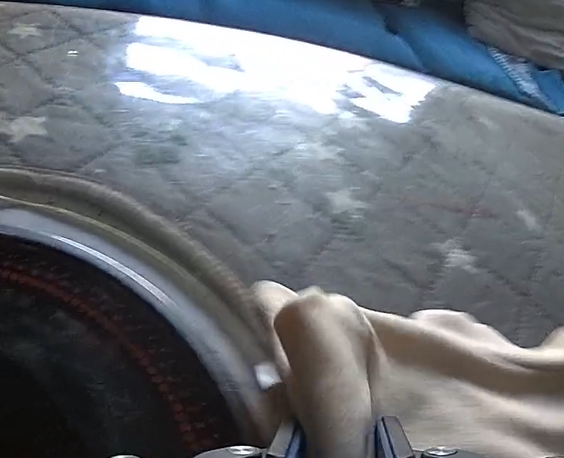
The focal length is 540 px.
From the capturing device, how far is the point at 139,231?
0.807 ft

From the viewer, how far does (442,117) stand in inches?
17.22

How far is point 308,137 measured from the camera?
0.34 metres

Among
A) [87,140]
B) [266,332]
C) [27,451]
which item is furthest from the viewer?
[87,140]

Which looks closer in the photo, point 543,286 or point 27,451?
point 27,451

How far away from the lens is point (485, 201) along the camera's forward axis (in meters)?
0.37

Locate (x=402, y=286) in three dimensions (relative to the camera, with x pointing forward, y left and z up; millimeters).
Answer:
(276, -63, -30)

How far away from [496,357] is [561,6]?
2.25m

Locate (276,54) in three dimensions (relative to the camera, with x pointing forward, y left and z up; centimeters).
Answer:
(41.2, 0.7, 14.0)

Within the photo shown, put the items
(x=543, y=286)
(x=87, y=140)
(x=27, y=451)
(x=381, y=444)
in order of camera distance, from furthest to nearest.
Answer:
(x=543, y=286)
(x=87, y=140)
(x=27, y=451)
(x=381, y=444)

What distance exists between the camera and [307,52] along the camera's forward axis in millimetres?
432

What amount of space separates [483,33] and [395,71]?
1.65m

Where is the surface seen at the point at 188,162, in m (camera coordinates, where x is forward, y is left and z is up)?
(0.288, 0.051, 0.037)

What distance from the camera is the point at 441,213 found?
1.100ft

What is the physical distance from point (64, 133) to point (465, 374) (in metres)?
0.23

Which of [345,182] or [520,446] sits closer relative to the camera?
[520,446]

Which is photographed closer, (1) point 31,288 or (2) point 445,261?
(1) point 31,288

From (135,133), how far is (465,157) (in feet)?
0.82

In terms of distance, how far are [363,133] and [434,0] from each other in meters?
1.81

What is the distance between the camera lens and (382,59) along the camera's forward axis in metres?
1.36

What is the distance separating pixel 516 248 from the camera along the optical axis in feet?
1.11

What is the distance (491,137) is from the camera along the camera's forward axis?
0.45 meters

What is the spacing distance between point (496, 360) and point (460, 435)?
0.04 metres
